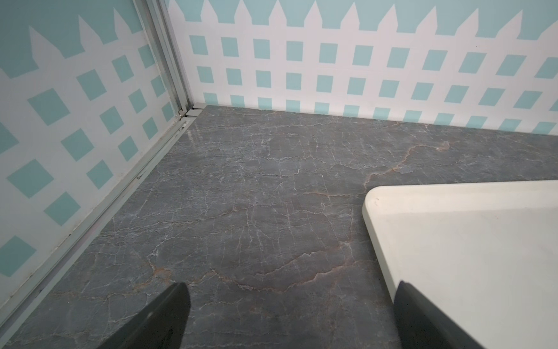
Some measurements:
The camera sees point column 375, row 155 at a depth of 316 millimetres.
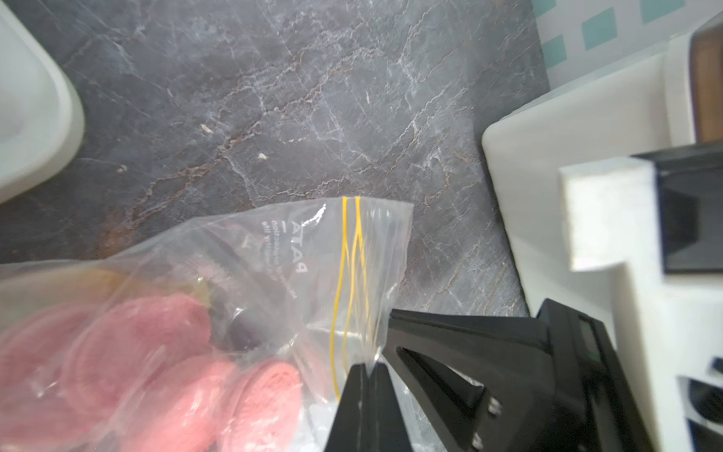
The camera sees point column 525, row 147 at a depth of 218 millimetres.
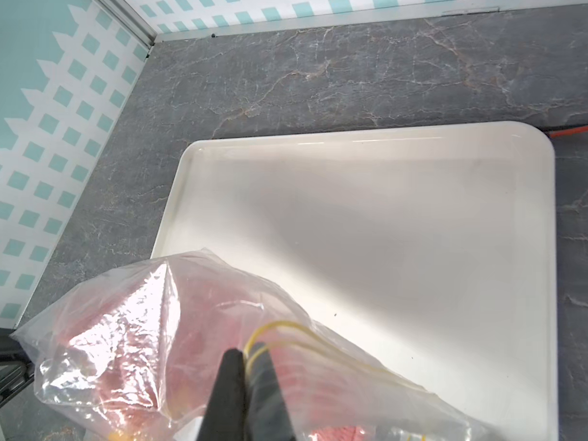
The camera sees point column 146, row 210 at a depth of 484 millimetres.
